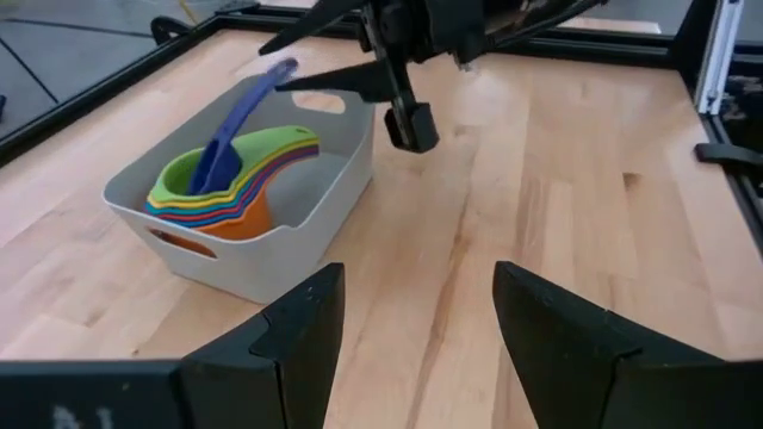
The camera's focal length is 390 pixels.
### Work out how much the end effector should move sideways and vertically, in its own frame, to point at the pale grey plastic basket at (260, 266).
9.0 centimeters left, 5.7 centimeters down.

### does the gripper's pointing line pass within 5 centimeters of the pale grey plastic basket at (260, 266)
No

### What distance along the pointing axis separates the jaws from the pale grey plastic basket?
12.4 centimeters forward.

